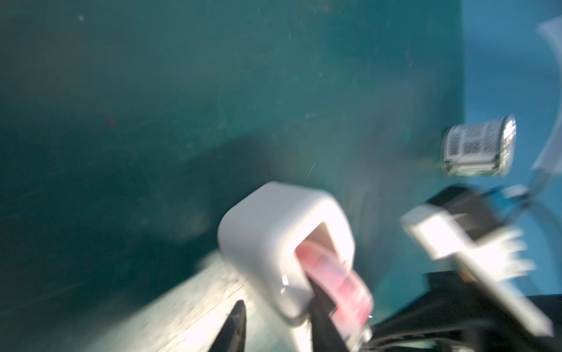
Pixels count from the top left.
how much left or right till im lined up with the silver tin can at column 477, row 145
[a] 27.6 cm to the left
[b] 27.6 cm to the right
[b]
is the pink tape roll at column 340, row 283 left of the jaws
[a] No
[b] Yes
[a]
From the gripper's perspective, how far above or below its aim is the silver tin can at column 477, row 145?
0.5 cm up
Compute the distance along the gripper's forward axis from the finger tips to the silver tin can at column 477, row 145.
[a] 7.4 cm
[b] 12.2 cm
[c] 20.0 cm
[c]
